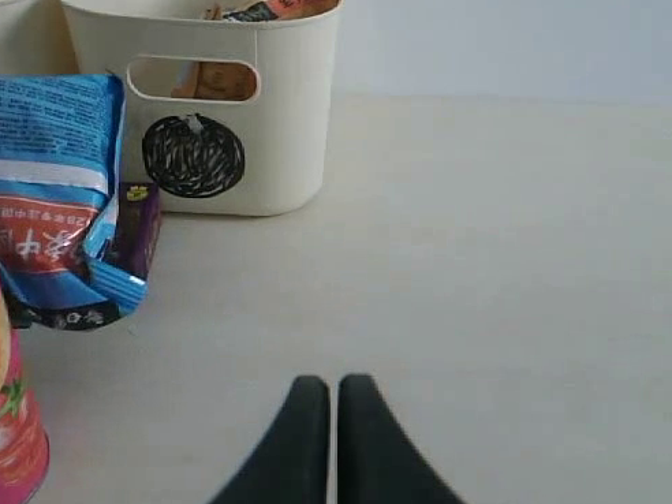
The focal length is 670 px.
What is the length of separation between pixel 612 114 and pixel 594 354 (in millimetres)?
340

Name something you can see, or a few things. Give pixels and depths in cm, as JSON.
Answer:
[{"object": "purple carton", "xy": [138, 228], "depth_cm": 41.2}]

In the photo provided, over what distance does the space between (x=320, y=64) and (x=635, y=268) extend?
24.3 cm

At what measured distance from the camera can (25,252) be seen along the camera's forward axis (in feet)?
0.867

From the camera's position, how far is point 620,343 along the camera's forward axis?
384mm

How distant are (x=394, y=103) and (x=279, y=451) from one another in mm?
581

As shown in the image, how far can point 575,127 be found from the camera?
610 mm

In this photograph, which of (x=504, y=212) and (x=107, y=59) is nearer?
(x=107, y=59)

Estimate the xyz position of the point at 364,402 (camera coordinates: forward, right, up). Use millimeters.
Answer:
(105, 4, -23)

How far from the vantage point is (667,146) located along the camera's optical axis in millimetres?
583

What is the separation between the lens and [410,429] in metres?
0.330

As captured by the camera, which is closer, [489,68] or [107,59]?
[107,59]

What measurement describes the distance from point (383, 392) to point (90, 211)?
0.169 m

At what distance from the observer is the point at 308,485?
8.1cm

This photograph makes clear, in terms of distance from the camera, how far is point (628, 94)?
25.52 inches

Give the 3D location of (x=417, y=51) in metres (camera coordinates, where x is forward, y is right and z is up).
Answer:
(0.631, 0.077, 0.189)

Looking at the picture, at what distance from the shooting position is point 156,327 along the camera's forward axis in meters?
0.384

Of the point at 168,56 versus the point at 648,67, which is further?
the point at 648,67
